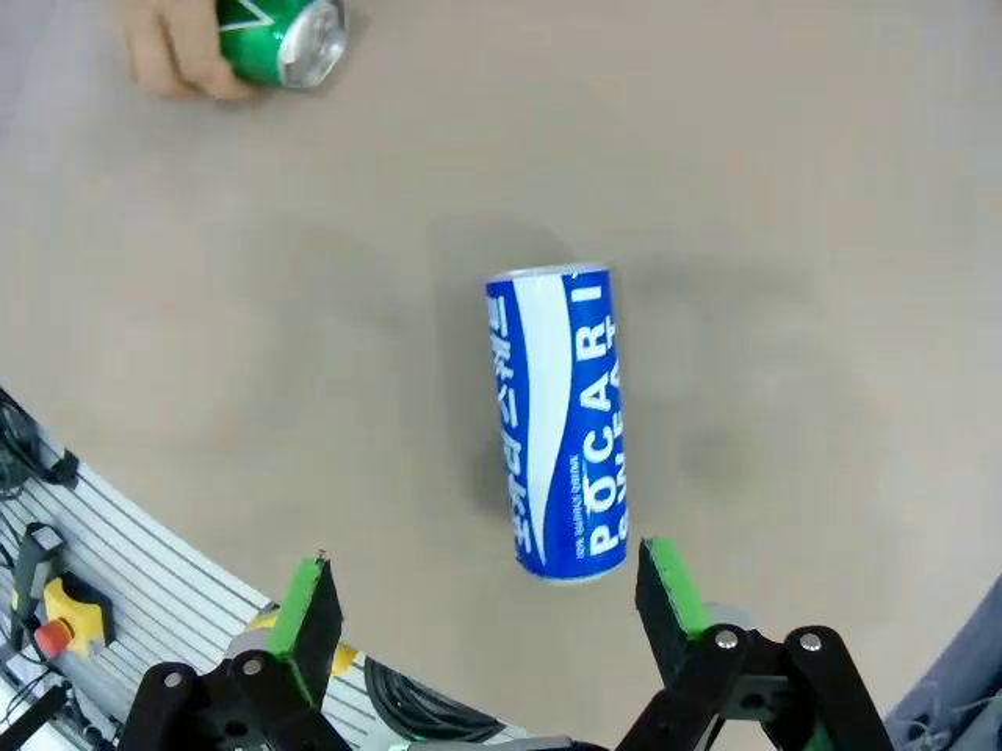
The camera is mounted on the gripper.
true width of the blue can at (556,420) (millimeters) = 50
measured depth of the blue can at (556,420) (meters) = 0.217
